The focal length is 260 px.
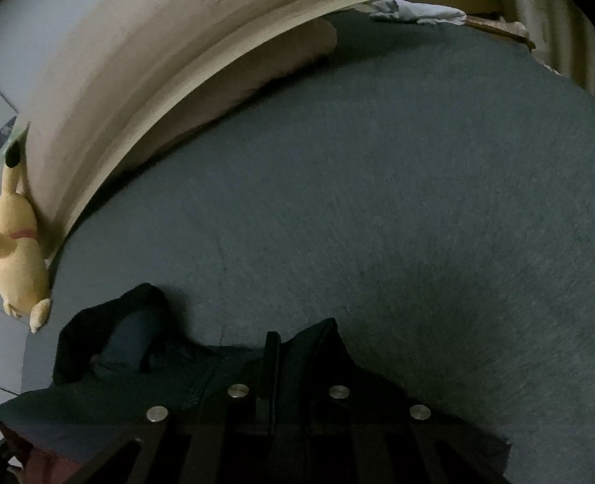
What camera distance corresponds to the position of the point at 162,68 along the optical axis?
256mm

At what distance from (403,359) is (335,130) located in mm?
219

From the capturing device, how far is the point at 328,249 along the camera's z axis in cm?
17.5

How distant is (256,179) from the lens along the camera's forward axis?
25.1 cm

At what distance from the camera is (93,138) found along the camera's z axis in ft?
0.99

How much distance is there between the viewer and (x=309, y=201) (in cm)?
20.7

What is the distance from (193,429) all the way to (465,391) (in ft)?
0.42

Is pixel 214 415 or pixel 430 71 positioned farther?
pixel 430 71

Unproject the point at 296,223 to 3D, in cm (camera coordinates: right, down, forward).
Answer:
(-0.1, -1.4, 19.9)

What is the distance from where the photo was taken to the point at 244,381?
0.276 feet

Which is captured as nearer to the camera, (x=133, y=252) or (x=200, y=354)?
(x=200, y=354)

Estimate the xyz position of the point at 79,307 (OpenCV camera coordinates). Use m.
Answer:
(-0.315, 0.086, 0.272)

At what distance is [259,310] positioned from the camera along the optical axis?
6.66 inches

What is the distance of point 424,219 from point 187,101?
34.7cm

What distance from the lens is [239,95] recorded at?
346 millimetres

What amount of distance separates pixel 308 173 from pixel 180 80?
0.23 meters

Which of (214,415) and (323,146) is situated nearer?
(214,415)
